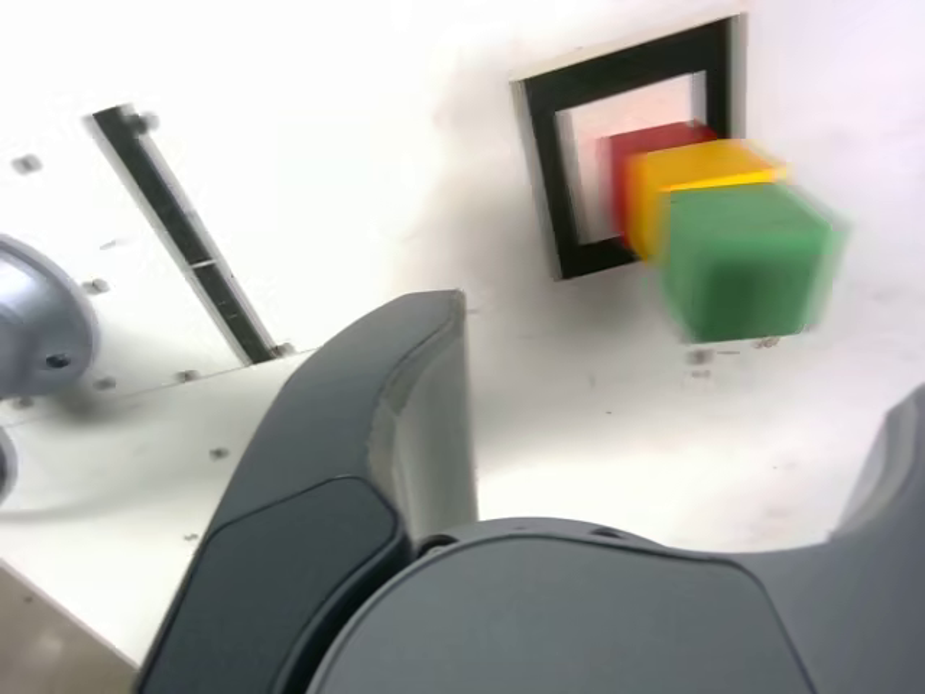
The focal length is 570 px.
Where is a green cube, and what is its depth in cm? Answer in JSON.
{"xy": [746, 260], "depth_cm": 17.2}
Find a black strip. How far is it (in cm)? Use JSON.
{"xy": [117, 123], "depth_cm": 25.5}
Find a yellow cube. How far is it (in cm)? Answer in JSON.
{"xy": [720, 162], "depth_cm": 20.9}
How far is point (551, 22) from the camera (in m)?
0.238
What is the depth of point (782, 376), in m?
0.356
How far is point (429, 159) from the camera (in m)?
0.270
